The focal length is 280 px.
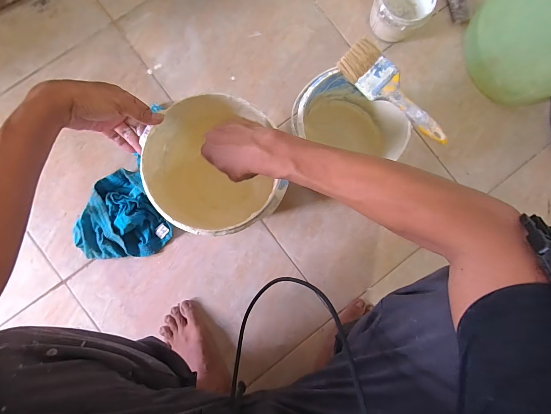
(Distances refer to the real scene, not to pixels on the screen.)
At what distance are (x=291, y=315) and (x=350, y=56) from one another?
0.484 metres

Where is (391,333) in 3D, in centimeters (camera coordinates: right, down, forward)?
(11.6, 12.7, 28.4)

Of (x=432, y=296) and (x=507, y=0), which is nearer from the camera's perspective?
(x=432, y=296)

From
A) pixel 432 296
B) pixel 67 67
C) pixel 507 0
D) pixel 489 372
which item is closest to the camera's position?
pixel 489 372

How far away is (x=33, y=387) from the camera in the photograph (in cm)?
22.7

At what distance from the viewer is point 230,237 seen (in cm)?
58.1

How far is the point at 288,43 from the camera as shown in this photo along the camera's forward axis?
62.2 centimetres

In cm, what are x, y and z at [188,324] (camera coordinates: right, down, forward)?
(-17.0, 22.8, 54.9)

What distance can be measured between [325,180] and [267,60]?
17.38 inches

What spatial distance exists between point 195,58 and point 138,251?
0.424 metres

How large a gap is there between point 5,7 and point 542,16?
98.9 centimetres

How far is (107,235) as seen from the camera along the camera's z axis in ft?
1.770

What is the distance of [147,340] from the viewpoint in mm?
440

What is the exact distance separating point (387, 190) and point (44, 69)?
0.718 meters

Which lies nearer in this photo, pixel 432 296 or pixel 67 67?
pixel 432 296

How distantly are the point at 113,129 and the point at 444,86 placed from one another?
655 millimetres

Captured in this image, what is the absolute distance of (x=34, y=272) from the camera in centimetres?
55.8

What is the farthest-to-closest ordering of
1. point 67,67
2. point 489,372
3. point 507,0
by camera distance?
point 67,67, point 507,0, point 489,372

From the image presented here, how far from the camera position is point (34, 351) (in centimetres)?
24.5

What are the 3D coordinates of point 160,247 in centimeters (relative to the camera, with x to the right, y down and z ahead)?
(-23.3, 8.2, 57.3)

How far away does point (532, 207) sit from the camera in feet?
1.912

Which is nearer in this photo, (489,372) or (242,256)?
(489,372)

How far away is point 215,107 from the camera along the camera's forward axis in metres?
0.438
